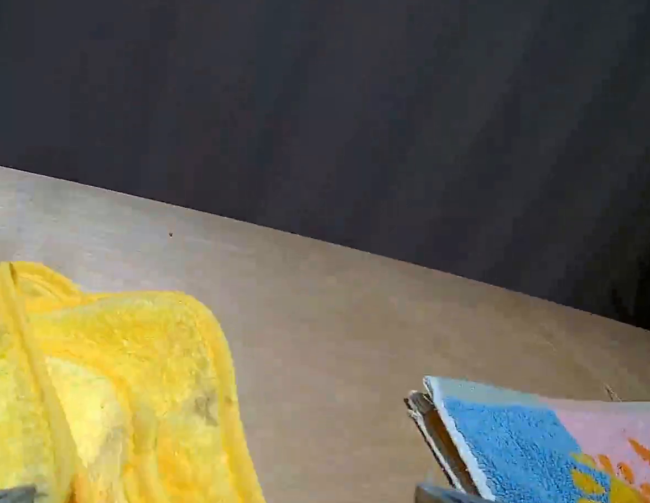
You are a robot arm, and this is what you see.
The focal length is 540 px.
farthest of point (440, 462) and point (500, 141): Point (500, 141).
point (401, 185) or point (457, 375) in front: Point (457, 375).
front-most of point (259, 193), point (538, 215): Point (259, 193).
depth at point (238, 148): 0.936 metres.
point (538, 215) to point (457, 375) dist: 0.898 metres.
